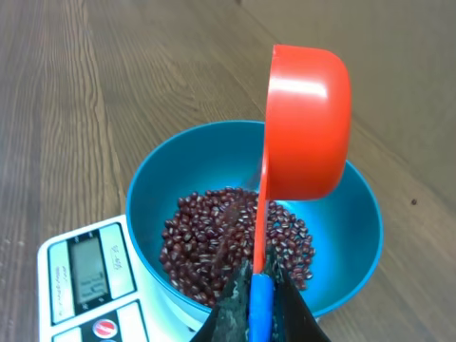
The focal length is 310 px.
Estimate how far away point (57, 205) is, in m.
0.291
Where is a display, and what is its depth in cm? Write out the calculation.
Location: (88, 276)
Edge pixels: (73, 273), (103, 268)
Size in pixels = sqrt((103 - 73)**2 + (273 - 268)**2) = 30 px
Actual size ~ 2.2 cm
Distance = focal length * actual size / size in pixels = 310 * 2.2 / 30 = 22.7 cm
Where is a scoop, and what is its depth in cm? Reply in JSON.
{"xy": [306, 141], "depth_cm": 10.0}
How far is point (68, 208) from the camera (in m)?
0.291
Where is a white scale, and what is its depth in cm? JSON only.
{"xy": [105, 304], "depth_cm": 21.8}
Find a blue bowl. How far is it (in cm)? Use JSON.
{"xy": [207, 158], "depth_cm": 26.7}
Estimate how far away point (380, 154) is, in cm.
45.6
